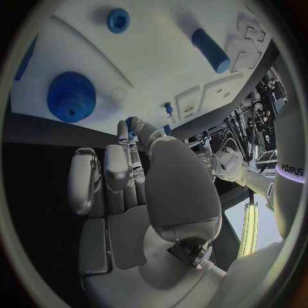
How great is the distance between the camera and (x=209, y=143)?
137.8 cm

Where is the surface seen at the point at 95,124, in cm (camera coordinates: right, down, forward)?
(-10.6, -4.4, 13.9)

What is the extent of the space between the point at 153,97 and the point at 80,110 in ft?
0.367

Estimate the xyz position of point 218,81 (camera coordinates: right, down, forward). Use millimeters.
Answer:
(139, -120, 122)

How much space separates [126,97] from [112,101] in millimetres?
21

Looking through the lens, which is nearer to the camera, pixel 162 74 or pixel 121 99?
pixel 162 74

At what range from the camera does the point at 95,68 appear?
0.060 meters

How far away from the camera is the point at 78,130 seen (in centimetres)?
13.1

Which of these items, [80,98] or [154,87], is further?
[154,87]

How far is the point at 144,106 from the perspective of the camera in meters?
0.150

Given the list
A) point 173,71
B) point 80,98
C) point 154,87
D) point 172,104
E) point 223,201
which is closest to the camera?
point 80,98

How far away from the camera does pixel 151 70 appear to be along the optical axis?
0.078m

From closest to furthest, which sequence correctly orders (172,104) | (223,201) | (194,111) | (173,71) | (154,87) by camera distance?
(173,71), (154,87), (172,104), (194,111), (223,201)

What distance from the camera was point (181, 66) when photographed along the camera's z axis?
3.29 inches

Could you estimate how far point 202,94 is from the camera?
15.7 cm

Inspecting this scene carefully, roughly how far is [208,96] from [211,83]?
31mm

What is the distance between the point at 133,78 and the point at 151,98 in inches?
2.43

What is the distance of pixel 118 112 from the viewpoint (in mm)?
139

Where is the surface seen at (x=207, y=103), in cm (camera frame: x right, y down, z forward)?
(15.1, -10.9, 19.0)

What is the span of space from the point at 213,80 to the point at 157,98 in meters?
0.121

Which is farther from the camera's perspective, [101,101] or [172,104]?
[172,104]

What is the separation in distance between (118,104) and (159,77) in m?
0.070

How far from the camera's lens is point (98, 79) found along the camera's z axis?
0.072 m
